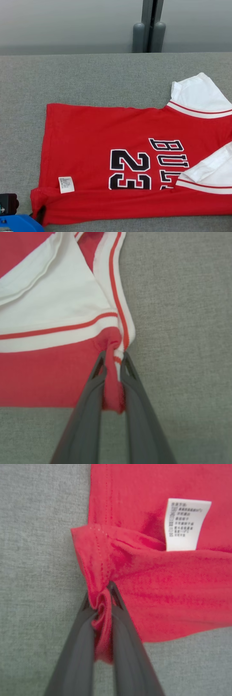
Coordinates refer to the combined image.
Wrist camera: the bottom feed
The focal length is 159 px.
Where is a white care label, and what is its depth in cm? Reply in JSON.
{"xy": [185, 524], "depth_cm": 10.3}
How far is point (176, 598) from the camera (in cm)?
11.0
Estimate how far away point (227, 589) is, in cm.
11.8
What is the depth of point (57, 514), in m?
0.106
